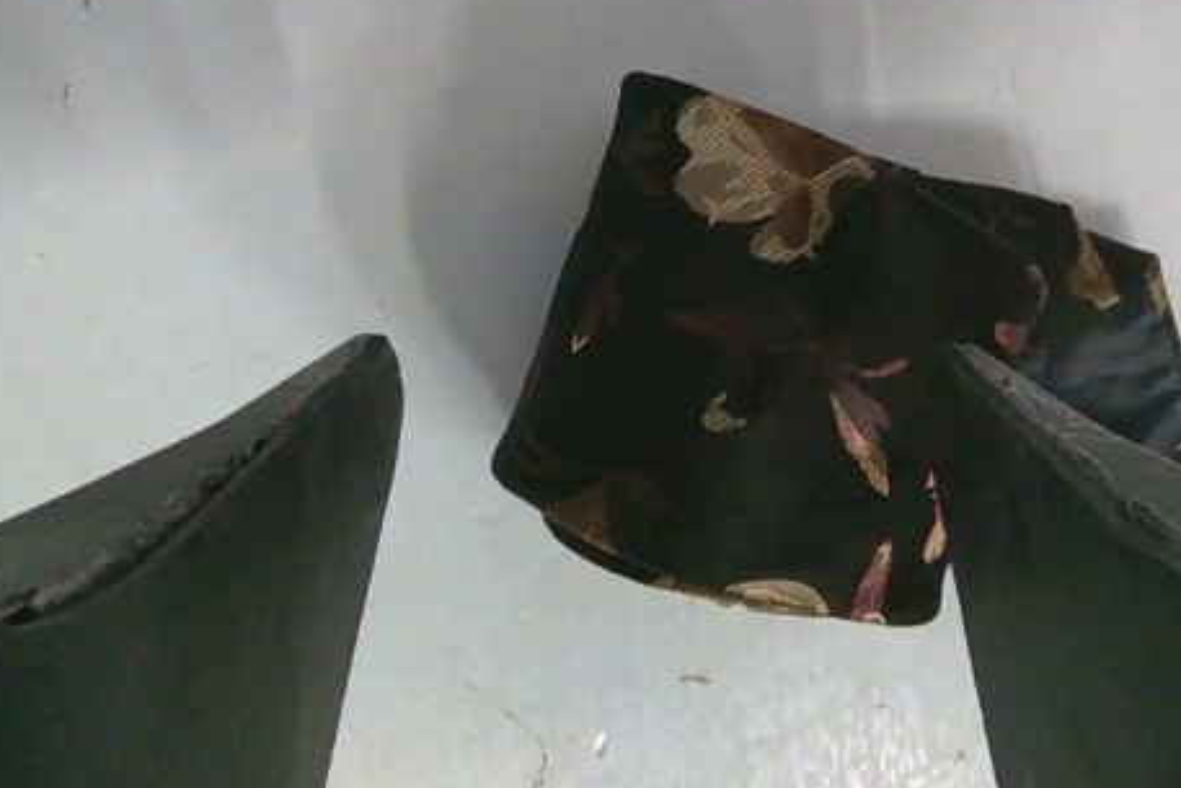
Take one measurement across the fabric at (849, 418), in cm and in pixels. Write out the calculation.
Real span ≈ 6.7 cm
Opposite edges: (787, 612), (927, 176)
Span in pixels = sqrt((927 - 787)^2 + (612 - 176)^2) = 458 px
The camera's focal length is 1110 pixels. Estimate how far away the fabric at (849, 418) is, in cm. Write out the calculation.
Depth = focal length * real span / span in pixels = 1110 * 6.7 / 458 = 16.2 cm
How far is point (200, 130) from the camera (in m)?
0.17
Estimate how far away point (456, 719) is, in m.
0.20
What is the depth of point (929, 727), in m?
0.26
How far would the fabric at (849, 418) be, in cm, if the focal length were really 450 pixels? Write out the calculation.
Depth = focal length * real span / span in pixels = 450 * 6.7 / 458 = 6.6 cm
